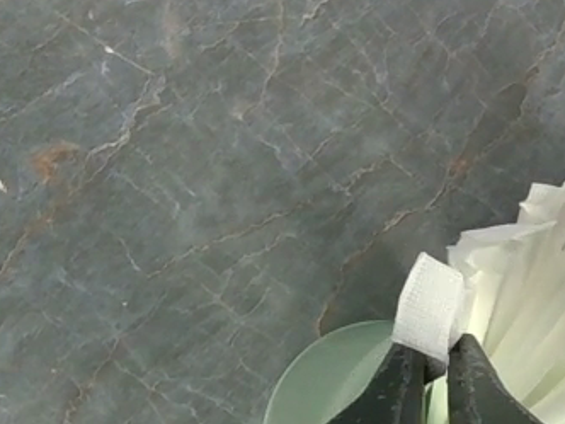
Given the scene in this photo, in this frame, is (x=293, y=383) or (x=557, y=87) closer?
(x=293, y=383)

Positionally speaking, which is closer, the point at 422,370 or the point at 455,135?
the point at 422,370

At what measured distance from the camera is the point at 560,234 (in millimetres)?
147

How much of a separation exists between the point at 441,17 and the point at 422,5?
11mm

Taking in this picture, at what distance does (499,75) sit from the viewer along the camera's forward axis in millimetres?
364

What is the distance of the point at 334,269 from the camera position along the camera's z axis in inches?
13.40

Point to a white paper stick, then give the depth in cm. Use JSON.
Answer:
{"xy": [431, 300], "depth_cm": 13.8}

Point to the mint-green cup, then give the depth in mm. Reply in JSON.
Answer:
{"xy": [312, 387], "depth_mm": 325}

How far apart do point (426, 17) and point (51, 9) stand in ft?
0.550

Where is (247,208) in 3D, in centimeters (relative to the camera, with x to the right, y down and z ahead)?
(-1.4, -0.1, 34.1)

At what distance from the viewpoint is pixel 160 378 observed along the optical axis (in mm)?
326

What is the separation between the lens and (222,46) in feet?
1.156

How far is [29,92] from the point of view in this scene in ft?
1.118

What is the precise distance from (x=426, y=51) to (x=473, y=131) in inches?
1.80

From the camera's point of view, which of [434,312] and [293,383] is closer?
[434,312]

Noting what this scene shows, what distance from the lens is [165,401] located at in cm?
32.4

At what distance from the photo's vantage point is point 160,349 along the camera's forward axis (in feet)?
1.076

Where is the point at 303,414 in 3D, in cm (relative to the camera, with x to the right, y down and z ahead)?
(1.0, 8.8, 32.1)

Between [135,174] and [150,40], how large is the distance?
0.061 m
